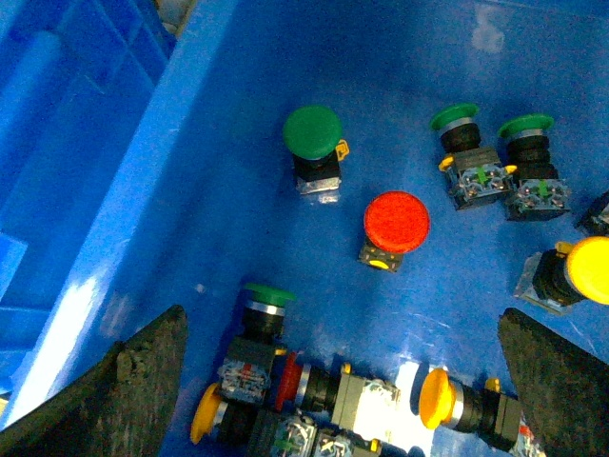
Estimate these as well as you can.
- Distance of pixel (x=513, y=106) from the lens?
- 31 cm or so.
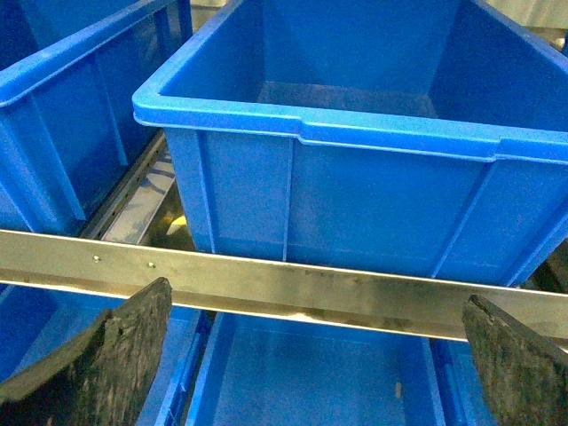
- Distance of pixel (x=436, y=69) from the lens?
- 61 cm or so.
